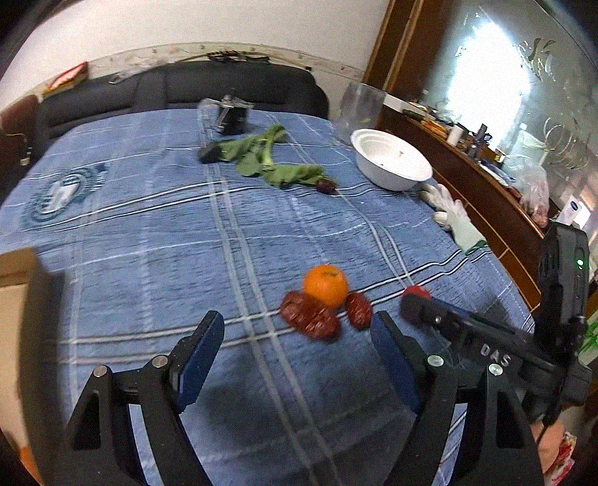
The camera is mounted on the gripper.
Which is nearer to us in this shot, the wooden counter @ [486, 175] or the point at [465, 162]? The wooden counter @ [486, 175]
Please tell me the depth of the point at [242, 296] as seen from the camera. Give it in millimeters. 164 mm
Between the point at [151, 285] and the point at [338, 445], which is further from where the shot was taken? The point at [151, 285]
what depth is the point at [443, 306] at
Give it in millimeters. 141 mm
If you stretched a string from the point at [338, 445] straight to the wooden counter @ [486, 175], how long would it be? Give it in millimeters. 731 mm
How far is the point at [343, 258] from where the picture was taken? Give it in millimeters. 219 mm
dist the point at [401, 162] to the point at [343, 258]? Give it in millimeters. 279 mm
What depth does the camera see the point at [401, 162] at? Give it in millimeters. 377 mm
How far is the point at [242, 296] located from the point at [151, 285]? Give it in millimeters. 72 mm
